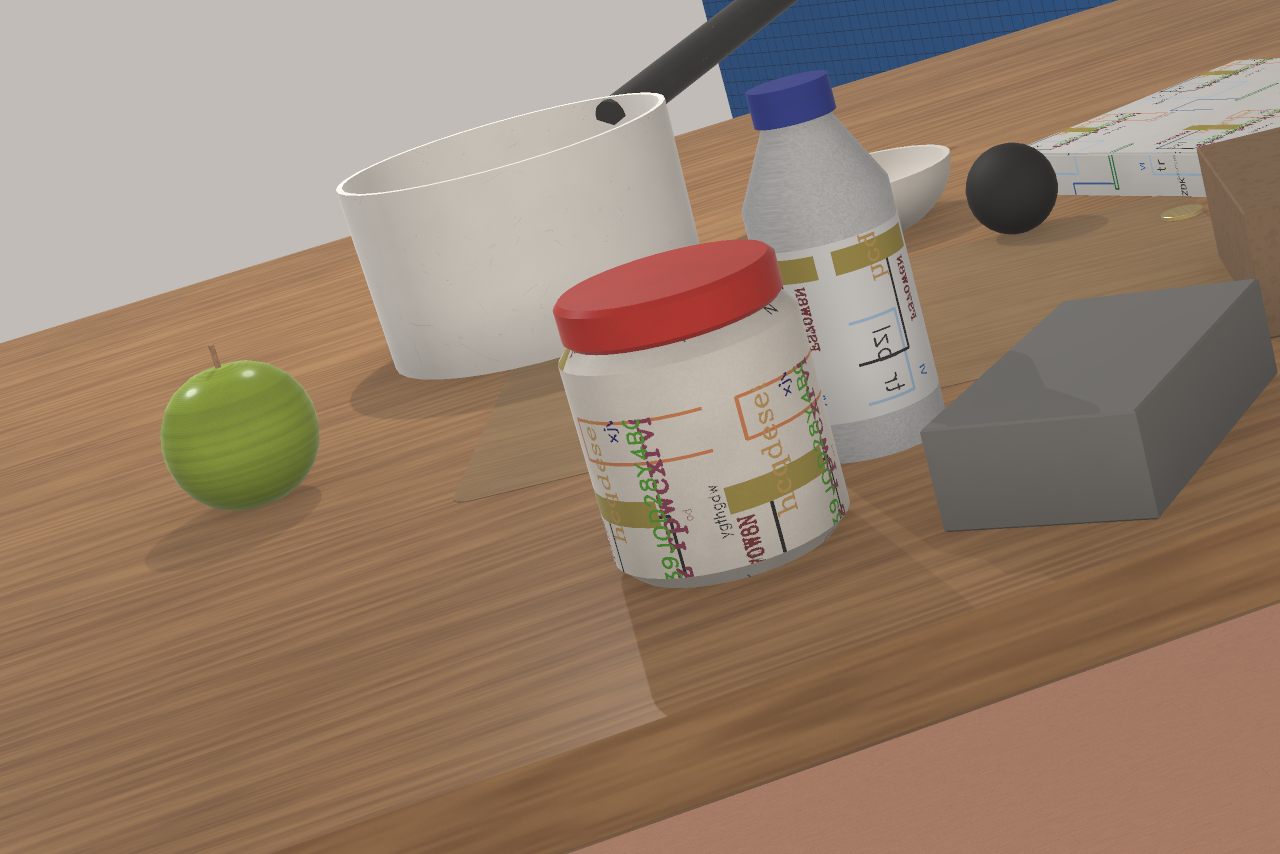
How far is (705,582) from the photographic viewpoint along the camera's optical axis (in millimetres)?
768

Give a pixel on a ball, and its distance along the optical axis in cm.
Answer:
(1011, 188), 109.7 cm

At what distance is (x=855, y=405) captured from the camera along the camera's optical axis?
84.6 cm

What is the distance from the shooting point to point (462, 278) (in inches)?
44.29

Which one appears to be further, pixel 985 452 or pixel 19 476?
pixel 19 476

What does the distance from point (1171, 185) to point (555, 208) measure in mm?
287

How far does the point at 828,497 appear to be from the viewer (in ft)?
2.539

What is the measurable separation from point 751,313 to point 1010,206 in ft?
1.237

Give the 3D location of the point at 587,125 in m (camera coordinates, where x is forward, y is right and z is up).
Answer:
(1.256, -0.028, 0.159)

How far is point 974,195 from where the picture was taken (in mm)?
1108

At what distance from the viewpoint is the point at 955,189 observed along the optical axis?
125.8 centimetres

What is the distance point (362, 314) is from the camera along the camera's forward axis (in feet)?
4.492

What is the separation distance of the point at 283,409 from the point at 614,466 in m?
0.269

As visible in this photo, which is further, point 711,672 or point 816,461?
point 816,461

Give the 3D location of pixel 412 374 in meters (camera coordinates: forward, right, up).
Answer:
(1.173, -0.112, 0.026)

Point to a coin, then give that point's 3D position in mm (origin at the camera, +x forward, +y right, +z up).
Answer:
(1182, 212), at (1067, 243, 96)

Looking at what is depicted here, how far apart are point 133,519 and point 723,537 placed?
390 mm

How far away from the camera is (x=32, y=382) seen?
1.445m

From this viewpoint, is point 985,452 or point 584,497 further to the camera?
point 584,497
